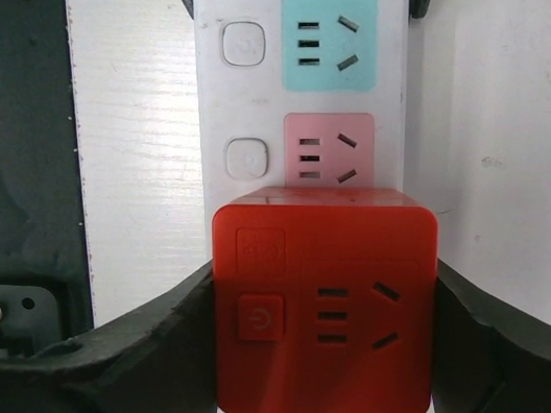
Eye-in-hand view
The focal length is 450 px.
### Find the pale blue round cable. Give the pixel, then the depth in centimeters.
not in view

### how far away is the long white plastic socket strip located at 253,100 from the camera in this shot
16.9 cm

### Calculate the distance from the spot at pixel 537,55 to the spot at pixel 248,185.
13.3 cm

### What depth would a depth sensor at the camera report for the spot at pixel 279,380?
11.8 cm

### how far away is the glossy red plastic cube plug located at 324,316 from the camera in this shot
11.3 cm

